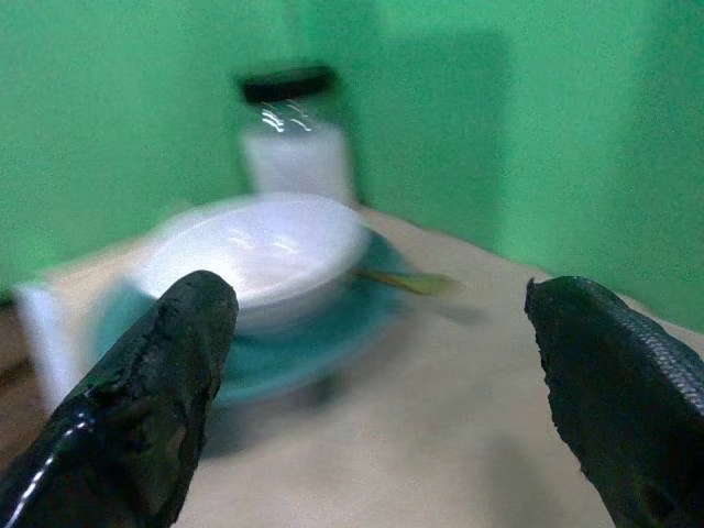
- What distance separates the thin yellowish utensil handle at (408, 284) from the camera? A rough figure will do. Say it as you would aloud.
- Thirty centimetres
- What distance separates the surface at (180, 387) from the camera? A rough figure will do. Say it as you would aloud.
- Seven centimetres
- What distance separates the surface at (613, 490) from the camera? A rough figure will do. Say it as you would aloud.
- Seven centimetres
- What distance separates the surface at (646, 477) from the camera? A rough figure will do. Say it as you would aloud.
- Six centimetres
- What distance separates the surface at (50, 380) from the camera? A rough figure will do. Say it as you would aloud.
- Twenty-nine centimetres
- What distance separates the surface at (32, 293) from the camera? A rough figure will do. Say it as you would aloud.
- Forty centimetres
